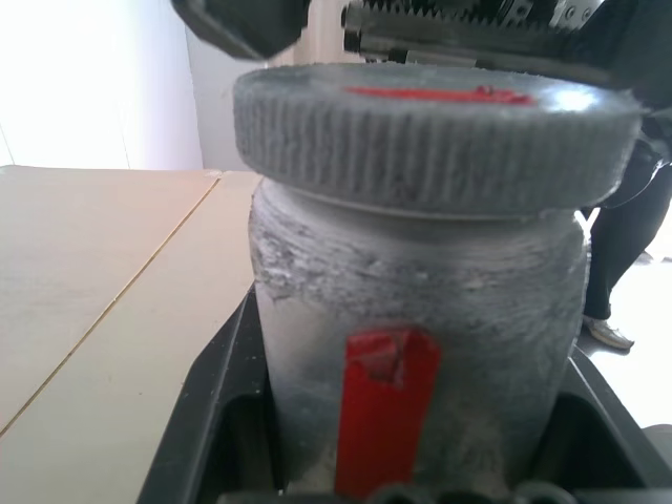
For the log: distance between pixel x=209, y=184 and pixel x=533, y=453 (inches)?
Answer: Around 26.6 inches.
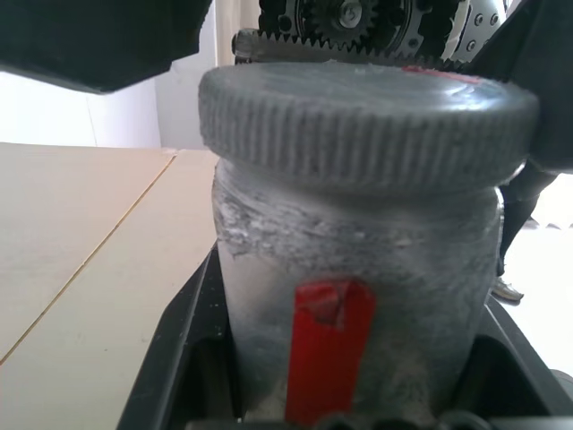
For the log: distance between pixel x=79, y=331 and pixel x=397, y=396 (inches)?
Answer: Around 12.0 inches.
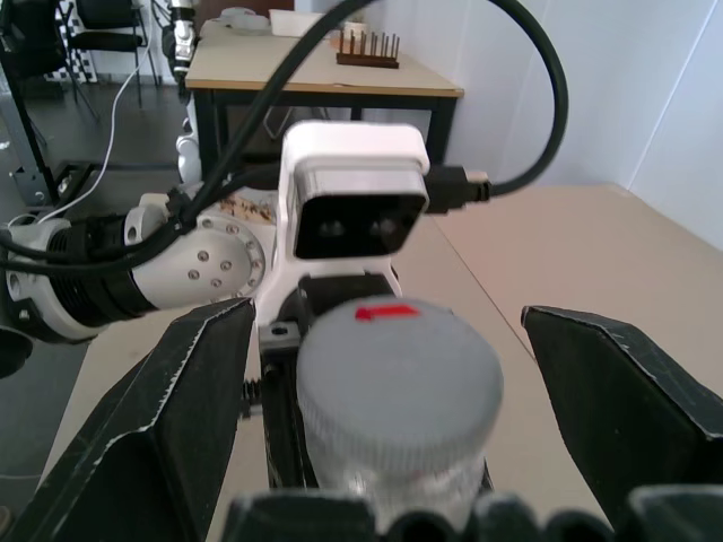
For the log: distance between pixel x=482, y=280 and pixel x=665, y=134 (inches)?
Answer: Around 17.9 inches.
